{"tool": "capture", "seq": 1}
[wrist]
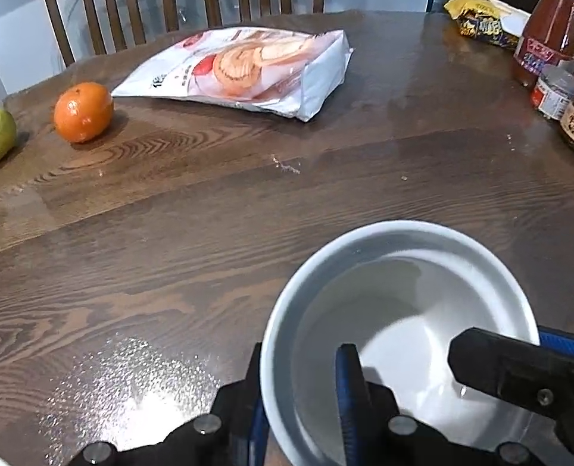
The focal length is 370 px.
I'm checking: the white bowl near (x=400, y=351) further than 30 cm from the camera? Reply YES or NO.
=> NO.
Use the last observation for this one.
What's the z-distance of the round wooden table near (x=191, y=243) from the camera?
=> Approx. 23.3 cm.
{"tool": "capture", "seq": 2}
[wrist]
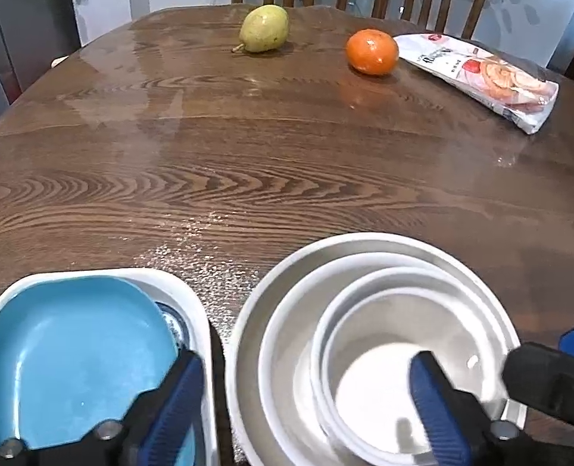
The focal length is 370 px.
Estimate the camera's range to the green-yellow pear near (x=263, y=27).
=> Approx. 37.0 cm.
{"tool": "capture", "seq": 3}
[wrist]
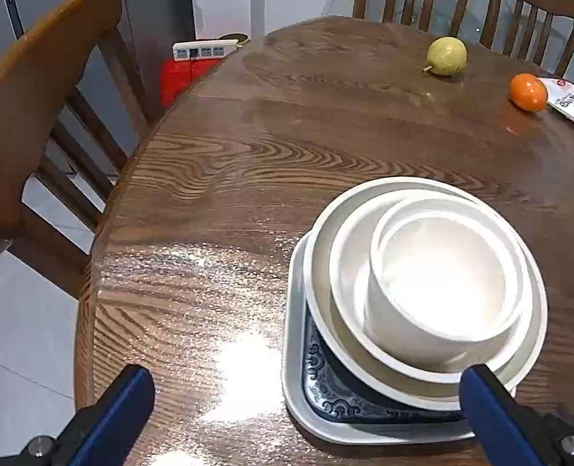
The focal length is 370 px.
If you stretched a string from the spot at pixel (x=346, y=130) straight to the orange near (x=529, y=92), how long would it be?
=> Approx. 28.5 cm.
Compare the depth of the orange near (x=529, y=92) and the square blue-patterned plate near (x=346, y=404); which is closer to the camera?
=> The square blue-patterned plate.
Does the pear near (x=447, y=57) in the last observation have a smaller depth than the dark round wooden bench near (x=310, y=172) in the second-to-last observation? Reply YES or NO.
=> NO.
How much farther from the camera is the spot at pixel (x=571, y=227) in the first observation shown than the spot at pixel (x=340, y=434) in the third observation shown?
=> 6.8 cm.
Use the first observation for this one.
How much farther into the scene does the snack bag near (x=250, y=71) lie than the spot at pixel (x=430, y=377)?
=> Approx. 15.8 cm.
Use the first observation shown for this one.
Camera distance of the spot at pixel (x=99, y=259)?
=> Approx. 22.8 cm.
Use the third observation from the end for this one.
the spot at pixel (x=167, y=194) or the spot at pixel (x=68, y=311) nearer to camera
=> The spot at pixel (x=68, y=311).
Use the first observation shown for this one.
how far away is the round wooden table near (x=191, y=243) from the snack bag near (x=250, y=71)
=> Approx. 14.9 cm.
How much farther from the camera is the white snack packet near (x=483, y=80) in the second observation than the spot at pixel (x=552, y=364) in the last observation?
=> 14.9 cm.
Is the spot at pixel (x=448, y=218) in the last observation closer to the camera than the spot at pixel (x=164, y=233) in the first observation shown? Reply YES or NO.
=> YES.
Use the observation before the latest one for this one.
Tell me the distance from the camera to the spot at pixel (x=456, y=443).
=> Approx. 7.1 cm.
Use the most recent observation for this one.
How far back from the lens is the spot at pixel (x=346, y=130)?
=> Approx. 36.2 cm.
